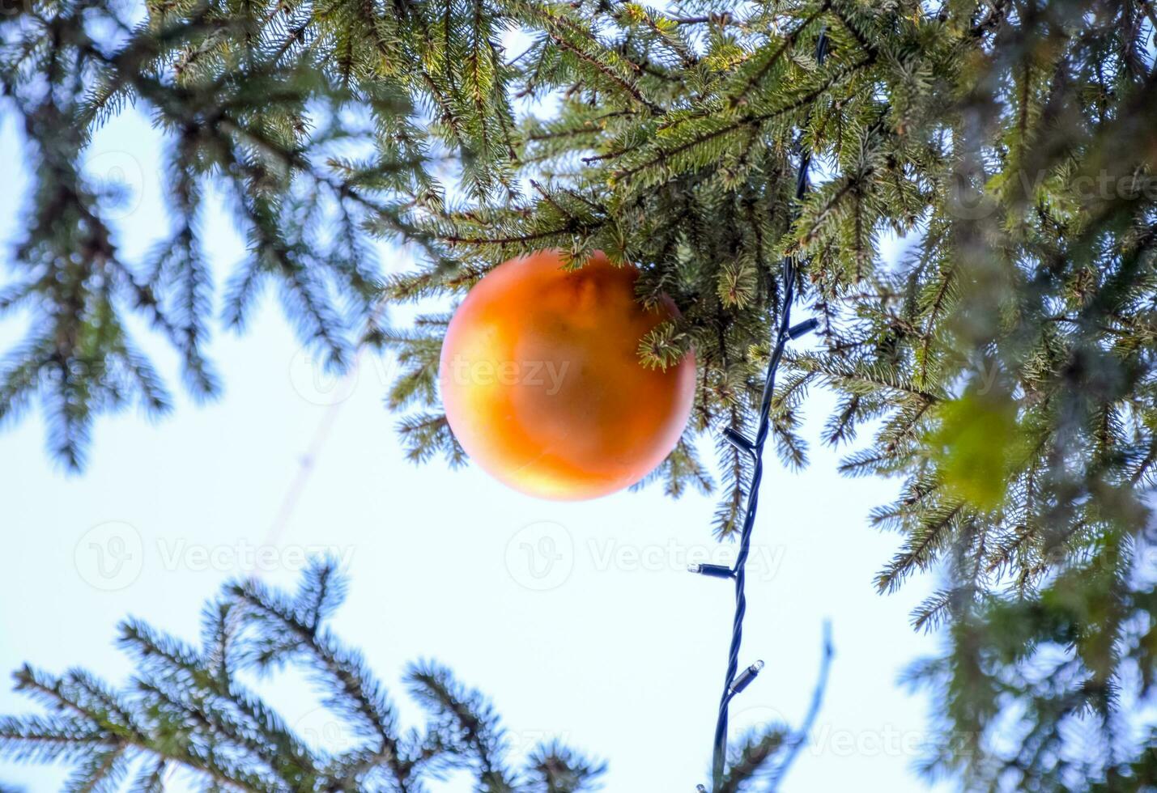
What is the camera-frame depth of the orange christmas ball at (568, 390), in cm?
342.4
